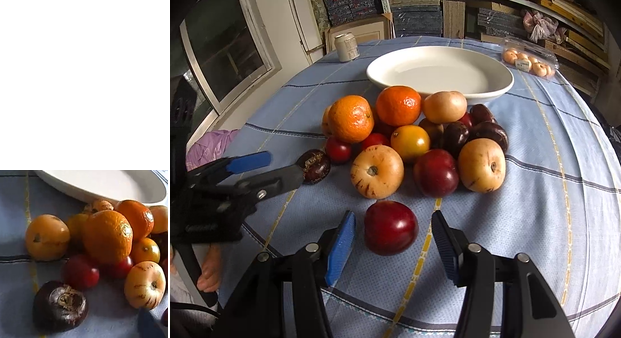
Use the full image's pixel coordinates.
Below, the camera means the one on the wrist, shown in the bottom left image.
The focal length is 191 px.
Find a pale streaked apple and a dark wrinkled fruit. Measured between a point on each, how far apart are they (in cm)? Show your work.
Pale streaked apple: at (145, 288), depth ≈ 15.5 cm
Dark wrinkled fruit: at (59, 307), depth ≈ 14.1 cm
Gap across the image ≈ 7.5 cm
Depth gap = 15.5 − 14.1 = 1.4 cm
Straight-line distance = √(gap across the image² + depth gap²) = √(7.5² + 1.4²) = 7.6 cm
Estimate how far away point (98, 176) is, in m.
0.328
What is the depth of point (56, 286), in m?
0.152
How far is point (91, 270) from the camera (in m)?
0.165
